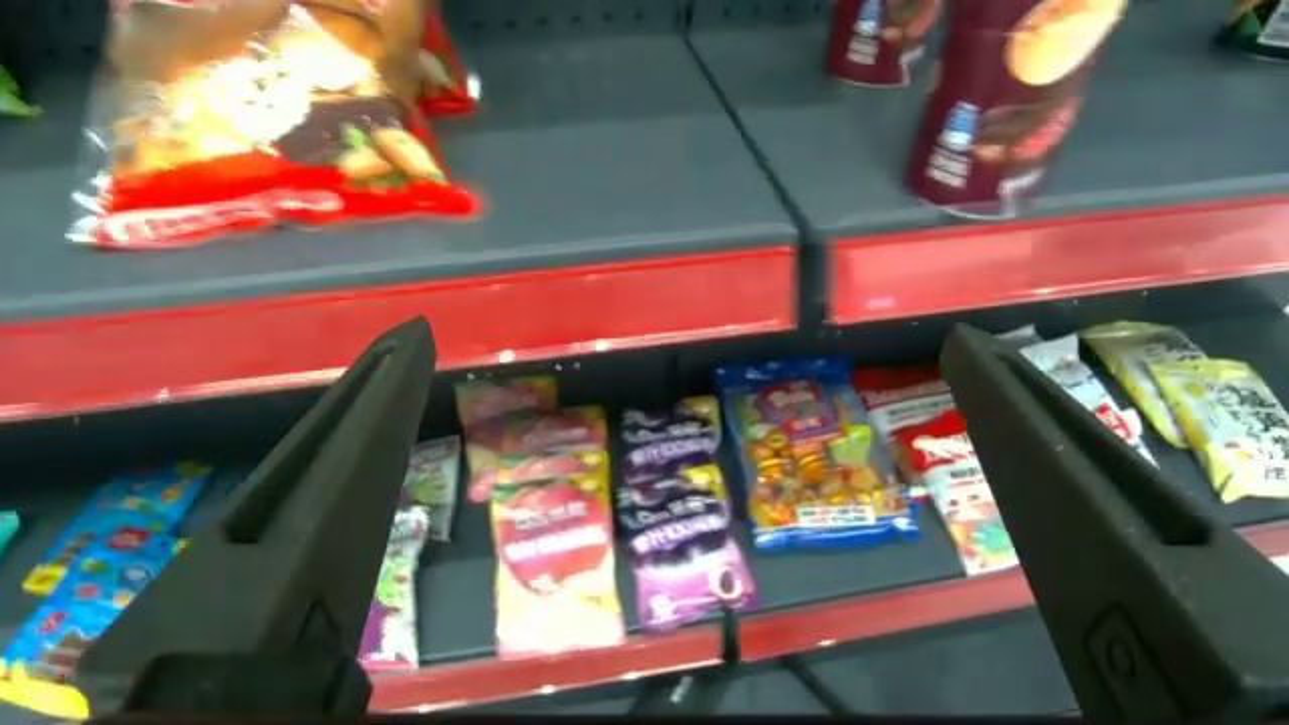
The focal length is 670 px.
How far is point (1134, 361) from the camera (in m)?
0.81
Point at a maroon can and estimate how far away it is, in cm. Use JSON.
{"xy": [1022, 43], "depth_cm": 26.5}
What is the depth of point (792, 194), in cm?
33.9
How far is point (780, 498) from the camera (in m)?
0.66
